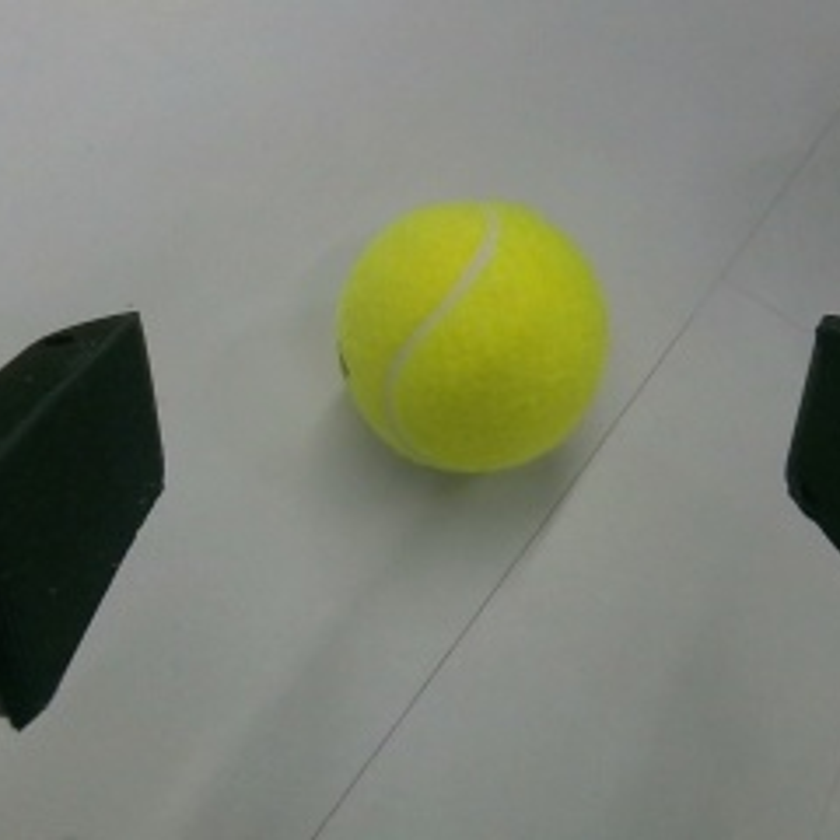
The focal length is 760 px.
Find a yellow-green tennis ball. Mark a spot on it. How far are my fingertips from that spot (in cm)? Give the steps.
Where the fingertips would meet: at (460, 387), depth ~ 10.8 cm
Yellow-green tennis ball: at (470, 302), depth ~ 16.1 cm
Ahead = object depth - fingertip depth = 16.1 - 10.8 = 5.3 cm
Right of the fingertips ~ 0.4 cm
Down from the fingertips ~ -2.0 cm
Distance = sqrt(ahead**2 + right**2 + down**2) = sqrt(5.3**2 + 0.4**2 + (-2.0)**2) = 5.7 cm
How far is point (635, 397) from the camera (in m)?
0.23
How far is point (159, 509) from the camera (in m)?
0.19
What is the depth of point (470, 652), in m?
0.18
